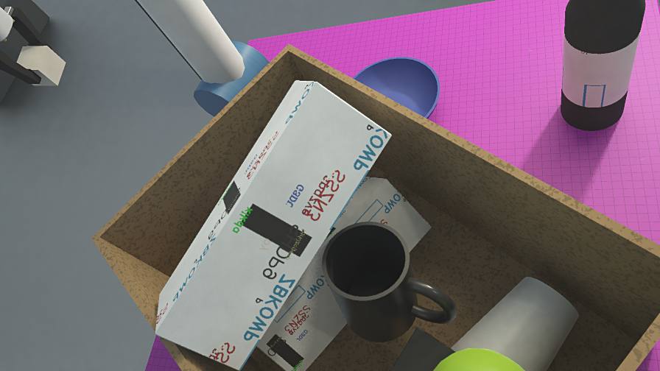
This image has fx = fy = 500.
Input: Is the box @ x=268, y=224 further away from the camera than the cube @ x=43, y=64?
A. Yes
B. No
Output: B
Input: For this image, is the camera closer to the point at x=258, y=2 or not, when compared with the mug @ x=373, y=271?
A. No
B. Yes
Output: A
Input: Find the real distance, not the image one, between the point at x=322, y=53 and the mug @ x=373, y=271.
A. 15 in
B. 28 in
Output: A
